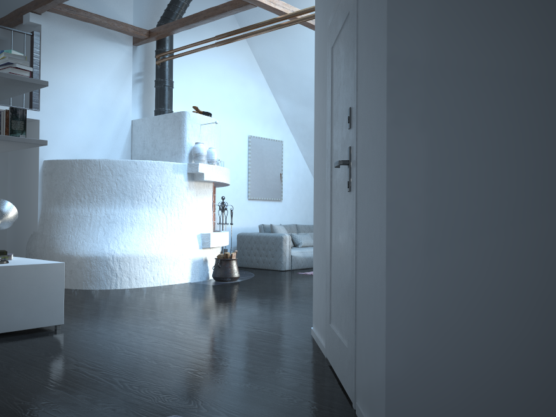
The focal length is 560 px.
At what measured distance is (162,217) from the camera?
287 inches

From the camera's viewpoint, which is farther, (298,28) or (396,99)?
(298,28)

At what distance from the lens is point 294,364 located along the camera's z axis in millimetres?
3307

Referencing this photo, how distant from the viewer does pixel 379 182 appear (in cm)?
211

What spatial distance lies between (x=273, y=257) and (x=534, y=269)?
776 cm

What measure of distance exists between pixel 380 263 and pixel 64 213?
588 centimetres

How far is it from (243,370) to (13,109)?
2.55m

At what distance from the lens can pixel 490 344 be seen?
5.74ft

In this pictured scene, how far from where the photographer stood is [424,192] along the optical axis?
1900 mm

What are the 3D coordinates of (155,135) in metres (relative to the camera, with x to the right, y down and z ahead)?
(-1.74, -1.03, 7.98)

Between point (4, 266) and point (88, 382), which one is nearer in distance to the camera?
point (88, 382)

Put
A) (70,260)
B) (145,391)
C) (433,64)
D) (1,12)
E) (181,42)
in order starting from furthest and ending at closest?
1. (181,42)
2. (1,12)
3. (70,260)
4. (145,391)
5. (433,64)

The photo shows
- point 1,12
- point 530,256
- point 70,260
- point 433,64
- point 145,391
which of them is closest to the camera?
point 530,256

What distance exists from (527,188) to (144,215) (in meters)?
5.98

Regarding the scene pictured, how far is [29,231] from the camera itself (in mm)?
7394

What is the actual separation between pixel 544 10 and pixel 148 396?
2277 mm

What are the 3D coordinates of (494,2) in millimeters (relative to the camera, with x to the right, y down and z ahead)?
(672, -639, 1761)

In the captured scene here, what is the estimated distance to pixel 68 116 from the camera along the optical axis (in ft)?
24.9

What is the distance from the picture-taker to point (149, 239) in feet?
23.1

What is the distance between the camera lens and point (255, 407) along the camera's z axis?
100 inches

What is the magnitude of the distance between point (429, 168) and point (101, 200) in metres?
5.86

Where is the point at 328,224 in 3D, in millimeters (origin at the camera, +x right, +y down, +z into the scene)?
(304, 94, 3419)

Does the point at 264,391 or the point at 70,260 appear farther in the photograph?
the point at 70,260
